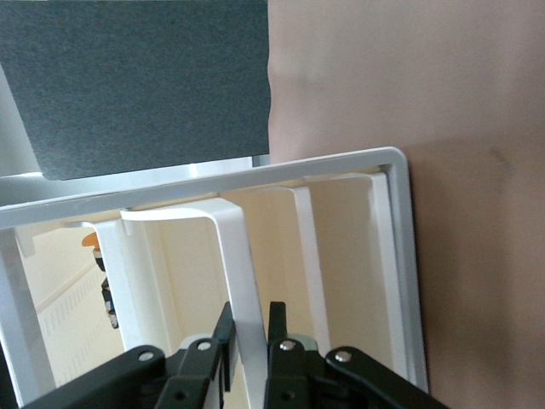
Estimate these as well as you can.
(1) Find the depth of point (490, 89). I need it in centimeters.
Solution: Approximately 18.3 centimeters.
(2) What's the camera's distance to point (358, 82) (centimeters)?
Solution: Close to 31.6 centimeters.
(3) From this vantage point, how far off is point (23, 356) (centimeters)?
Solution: Its depth is about 20.5 centimeters.
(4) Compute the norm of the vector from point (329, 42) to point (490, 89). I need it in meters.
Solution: About 0.220 meters, straight-line.
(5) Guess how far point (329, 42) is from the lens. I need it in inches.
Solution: 14.2 inches or so.
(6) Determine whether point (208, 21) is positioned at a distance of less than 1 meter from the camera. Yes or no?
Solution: no
